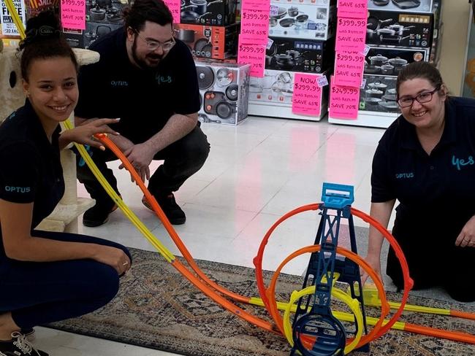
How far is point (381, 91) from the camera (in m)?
4.57
